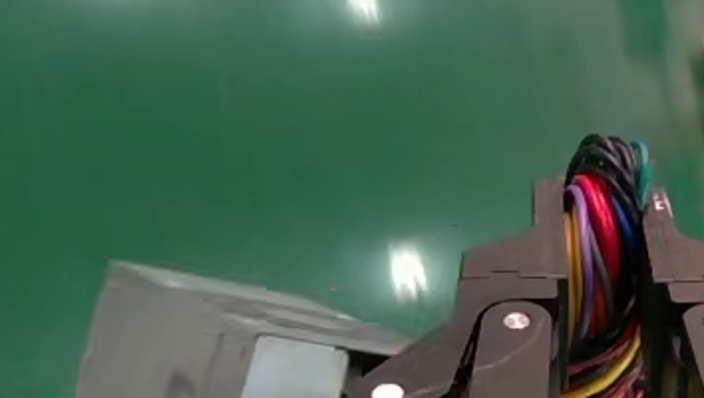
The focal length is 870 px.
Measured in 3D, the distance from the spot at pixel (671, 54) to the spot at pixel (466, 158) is 1.33 m.
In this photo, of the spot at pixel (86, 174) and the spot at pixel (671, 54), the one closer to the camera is the spot at pixel (86, 174).
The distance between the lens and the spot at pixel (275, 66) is 1.08 m.
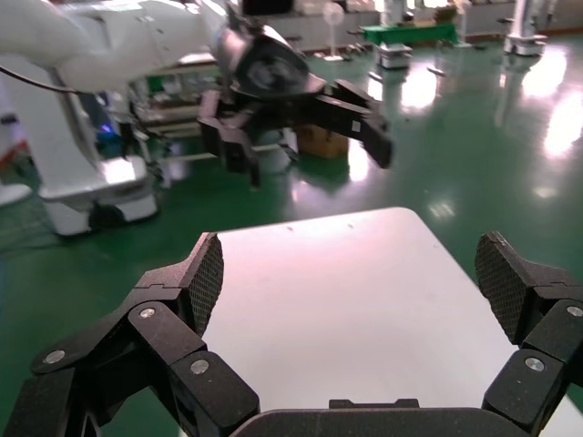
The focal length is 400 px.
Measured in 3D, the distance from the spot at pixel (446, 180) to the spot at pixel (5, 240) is 2.64 m.
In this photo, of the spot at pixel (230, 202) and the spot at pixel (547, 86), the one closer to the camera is the spot at pixel (230, 202).
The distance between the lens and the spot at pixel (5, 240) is 2.34 m.
